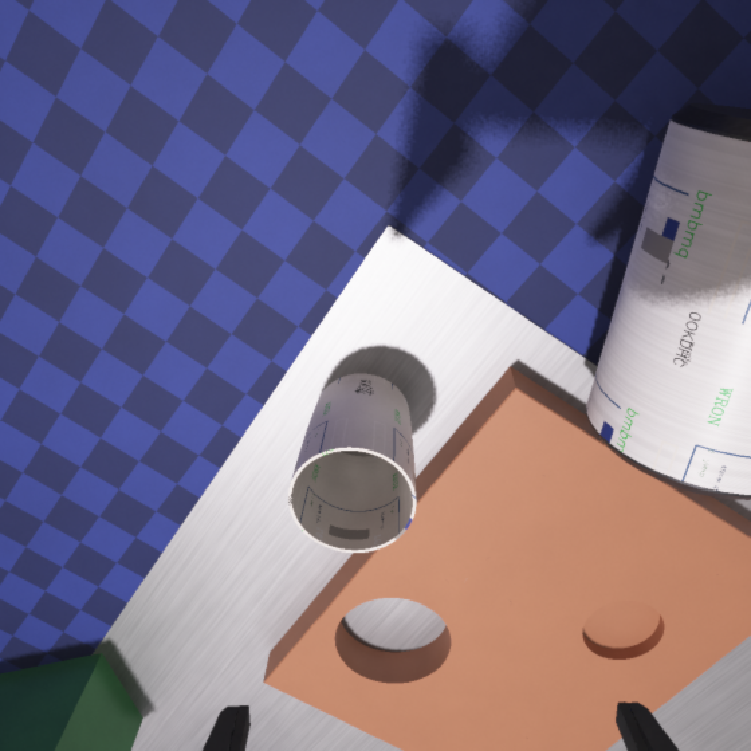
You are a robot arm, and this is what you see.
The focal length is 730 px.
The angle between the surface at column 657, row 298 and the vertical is 26 deg.
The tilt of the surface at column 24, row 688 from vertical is 0 deg.
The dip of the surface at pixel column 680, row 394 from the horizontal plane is 39 deg.
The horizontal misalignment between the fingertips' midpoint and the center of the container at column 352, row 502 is 4.8 centimetres.
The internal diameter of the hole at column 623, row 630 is 3.6 centimetres.
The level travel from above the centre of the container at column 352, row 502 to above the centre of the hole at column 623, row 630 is 15.2 centimetres.
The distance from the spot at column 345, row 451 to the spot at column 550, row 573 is 10.2 centimetres.
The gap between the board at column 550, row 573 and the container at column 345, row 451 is 1.5 centimetres.
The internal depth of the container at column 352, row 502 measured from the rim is 5.8 centimetres.
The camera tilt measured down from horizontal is 64 deg.
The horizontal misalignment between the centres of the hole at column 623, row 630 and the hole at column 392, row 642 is 10.3 centimetres.
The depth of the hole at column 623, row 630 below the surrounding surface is 0.7 centimetres.
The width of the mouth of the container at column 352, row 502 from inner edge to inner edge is 4.2 centimetres.
